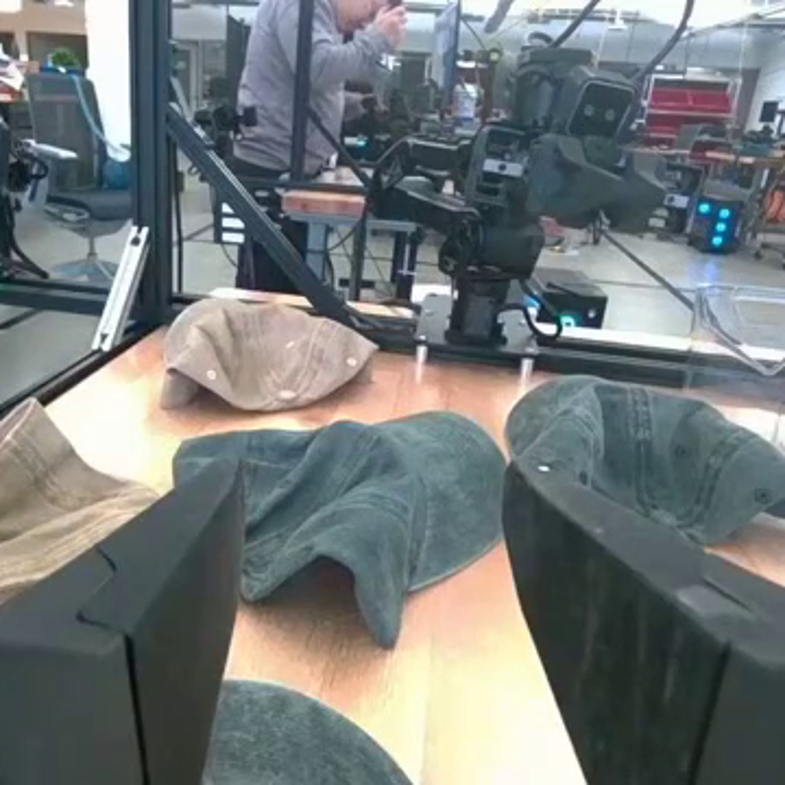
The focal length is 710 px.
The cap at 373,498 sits 276 mm from the gripper's fingertips.
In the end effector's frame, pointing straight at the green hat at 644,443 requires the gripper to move down.
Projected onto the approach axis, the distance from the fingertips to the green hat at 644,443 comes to 349 mm.
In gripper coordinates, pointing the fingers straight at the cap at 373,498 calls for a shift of 28 mm right and 132 mm down.
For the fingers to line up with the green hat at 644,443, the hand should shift 227 mm right.
